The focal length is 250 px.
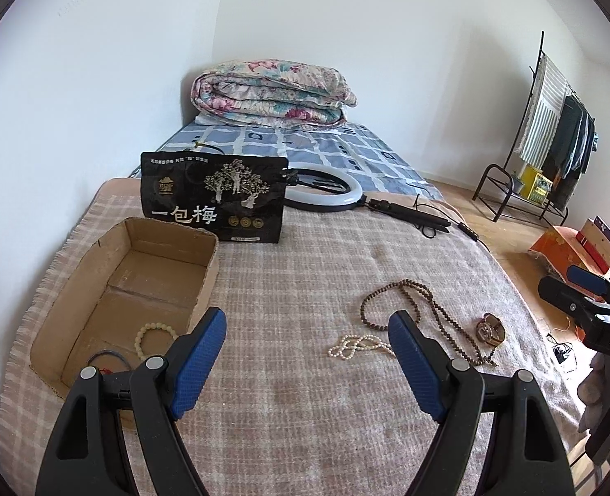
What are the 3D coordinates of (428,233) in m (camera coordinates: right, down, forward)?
(0.285, -0.033, 0.535)

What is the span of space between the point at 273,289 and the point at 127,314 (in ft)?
0.663

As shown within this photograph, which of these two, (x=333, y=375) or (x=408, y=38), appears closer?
(x=333, y=375)

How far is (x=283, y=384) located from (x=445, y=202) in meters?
0.706

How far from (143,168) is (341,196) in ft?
1.266

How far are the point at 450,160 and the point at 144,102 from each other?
2.080 m

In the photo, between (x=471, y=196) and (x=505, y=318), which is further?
(x=471, y=196)

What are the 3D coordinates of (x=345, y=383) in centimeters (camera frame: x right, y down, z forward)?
(4.6, 15.2, 25.3)

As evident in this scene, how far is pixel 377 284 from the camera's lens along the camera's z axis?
1.259 feet

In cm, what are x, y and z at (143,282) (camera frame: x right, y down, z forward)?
(-22.0, 4.7, 29.4)

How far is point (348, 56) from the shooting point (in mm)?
1214

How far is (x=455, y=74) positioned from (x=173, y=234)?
6.624 ft

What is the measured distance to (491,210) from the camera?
1.559m

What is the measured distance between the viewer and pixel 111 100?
1.272ft

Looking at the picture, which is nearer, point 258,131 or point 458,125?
point 258,131

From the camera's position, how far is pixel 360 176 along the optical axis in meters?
0.755

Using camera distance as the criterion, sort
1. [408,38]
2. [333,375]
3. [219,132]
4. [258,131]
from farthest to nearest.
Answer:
[408,38], [258,131], [219,132], [333,375]

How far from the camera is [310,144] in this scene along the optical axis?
924 millimetres

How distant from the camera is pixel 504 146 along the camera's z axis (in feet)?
5.412

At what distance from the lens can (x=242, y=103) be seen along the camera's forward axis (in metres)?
0.939

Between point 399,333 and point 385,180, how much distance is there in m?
0.736

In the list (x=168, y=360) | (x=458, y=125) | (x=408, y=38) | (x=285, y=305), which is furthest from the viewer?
(x=458, y=125)

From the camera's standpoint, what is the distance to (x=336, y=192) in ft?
1.953
